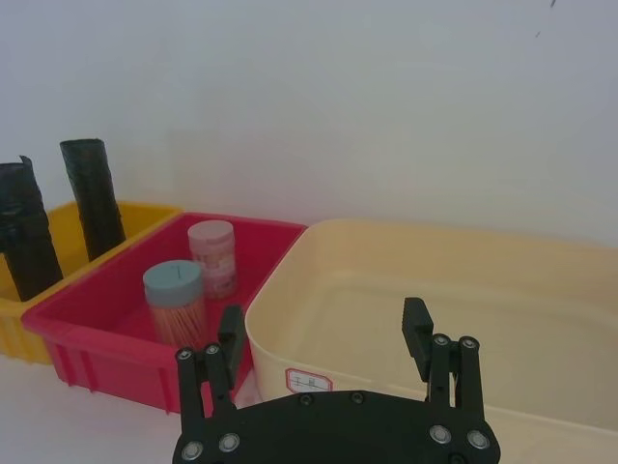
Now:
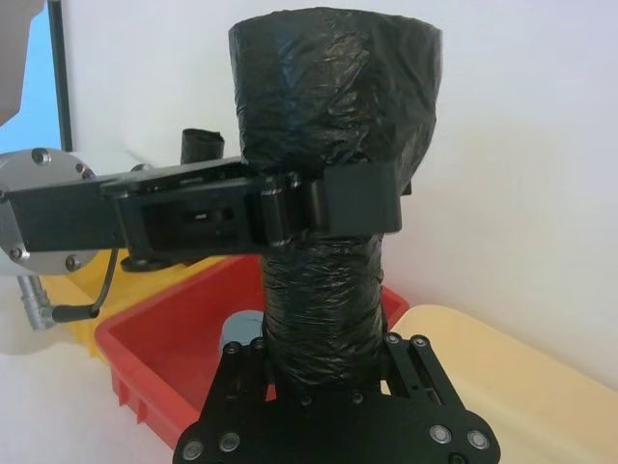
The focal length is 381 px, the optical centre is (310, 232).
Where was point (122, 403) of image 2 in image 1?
[71, 384]
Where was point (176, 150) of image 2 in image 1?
[67, 184]
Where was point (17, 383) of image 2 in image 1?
out of view
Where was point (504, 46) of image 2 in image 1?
out of view
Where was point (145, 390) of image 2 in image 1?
[85, 341]
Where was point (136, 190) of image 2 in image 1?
moved
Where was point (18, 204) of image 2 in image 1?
out of view
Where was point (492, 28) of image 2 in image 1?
out of view
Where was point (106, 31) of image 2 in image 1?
out of view
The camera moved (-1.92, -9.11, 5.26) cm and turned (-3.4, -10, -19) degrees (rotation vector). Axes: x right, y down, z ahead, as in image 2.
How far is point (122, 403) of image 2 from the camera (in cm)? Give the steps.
Same point in image 1: (71, 384)
Lens distortion: small
Corrected for the turn = (71, 384) rotated by (3.4, 10, 19) degrees = (129, 280)
Parallax in y = 280 - 403 = -123 px
Pixels from centre = 280 - 232 = 48 px
Depth = (focal length * move down - pixels from centre * move ahead) / parallax = (381 * (-9.11) - 48 * 5.26) / (-123) = (-3470.91 - 252.48) / (-123) = -3723.39 / (-123) = 30.3 cm
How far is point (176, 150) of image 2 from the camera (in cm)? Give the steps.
Same point in image 1: (67, 184)
Lens distortion: small
Corrected for the turn = (67, 184) rotated by (3.4, 10, 19) degrees = (178, 105)
Parallax in y = 105 - 150 = -45 px
Pixels from centre = 105 - 232 = -127 px
Depth = (focal length * move down - pixels from centre * move ahead) / parallax = (381 * (-9.11) - (-127) * 5.26) / (-45) = (-3470.91 - (-668.02)) / (-45) = -2802.89 / (-45) = 62.3 cm
